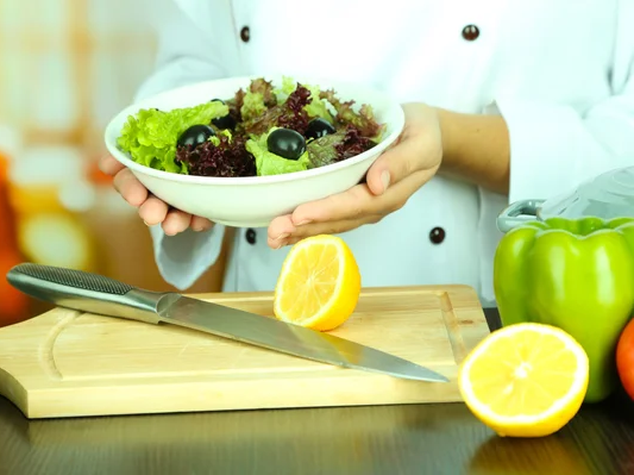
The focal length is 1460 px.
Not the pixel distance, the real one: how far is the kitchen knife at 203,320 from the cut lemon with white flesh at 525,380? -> about 22.1 centimeters
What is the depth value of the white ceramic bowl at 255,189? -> about 93.4 centimeters
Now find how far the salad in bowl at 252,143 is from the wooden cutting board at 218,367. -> about 17.5 centimeters
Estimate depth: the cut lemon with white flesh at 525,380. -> about 80.8 centimeters
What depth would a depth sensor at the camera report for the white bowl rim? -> about 92.3 centimeters
